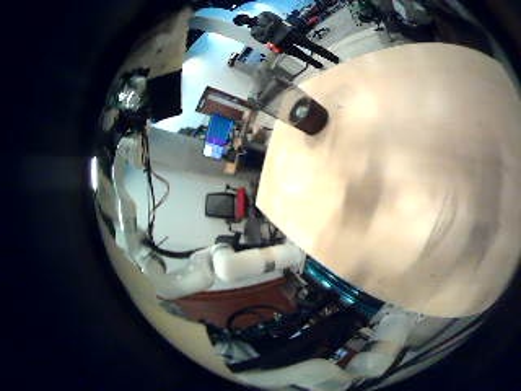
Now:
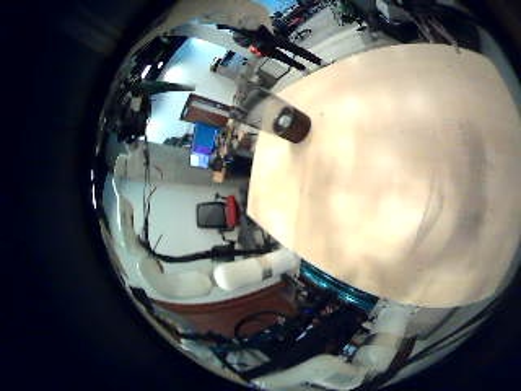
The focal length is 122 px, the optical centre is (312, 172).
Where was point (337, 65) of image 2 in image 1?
[356, 61]
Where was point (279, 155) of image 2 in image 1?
[293, 147]
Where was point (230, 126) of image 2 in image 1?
[245, 119]
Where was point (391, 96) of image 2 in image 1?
[410, 94]
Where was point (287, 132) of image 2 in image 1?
[303, 123]
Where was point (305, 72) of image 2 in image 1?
[322, 70]
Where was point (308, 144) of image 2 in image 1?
[324, 137]
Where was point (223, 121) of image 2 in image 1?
[239, 114]
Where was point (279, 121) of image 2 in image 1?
[295, 111]
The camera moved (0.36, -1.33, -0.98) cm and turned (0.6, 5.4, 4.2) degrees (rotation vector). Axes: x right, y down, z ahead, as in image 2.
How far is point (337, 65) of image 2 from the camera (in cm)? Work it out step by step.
In image 1: (356, 61)
Lens distortion: too large to triangulate
Depth ≈ 37.7 cm
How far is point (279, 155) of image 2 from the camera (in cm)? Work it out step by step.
In image 1: (293, 147)
Lens distortion: small
With the camera's turn undone = (293, 147) rotated by (-0.6, -5.4, -4.2) degrees = (279, 150)
Shift in y = 150 − 155 = -5 px, too small to triangulate
Depth ≈ 52.2 cm
